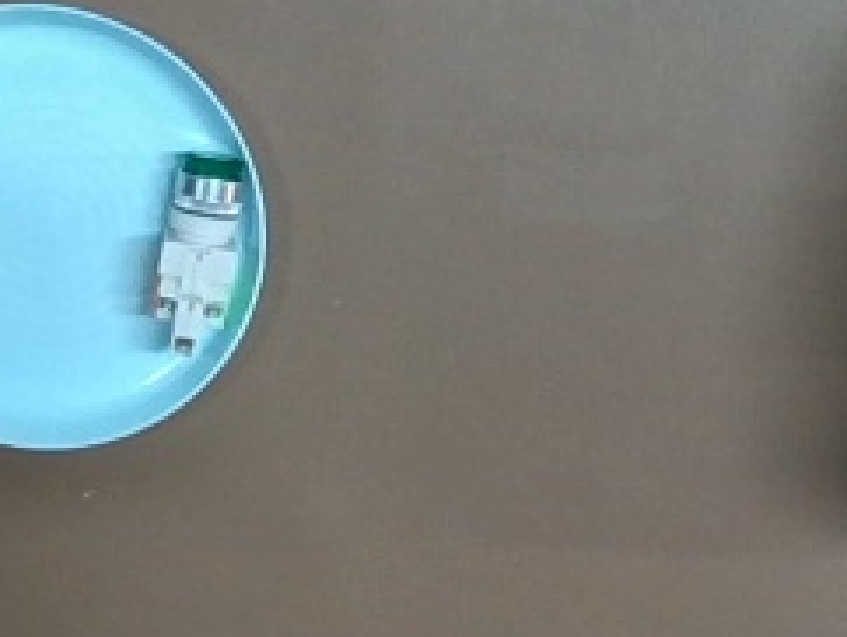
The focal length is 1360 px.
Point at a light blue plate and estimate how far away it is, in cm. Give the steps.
Position in the image: (1, 155)
Endpoints: (38, 5), (38, 446)
Span in the image = 446 - 5 = 441 px
Actual span ≈ 18.3 cm
Depth = focal length * actual span / span in the image = 1360 * 18.3 / 441 = 56.4 cm
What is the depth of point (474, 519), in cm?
61.9
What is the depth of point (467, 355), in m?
0.596
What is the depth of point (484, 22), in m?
0.553
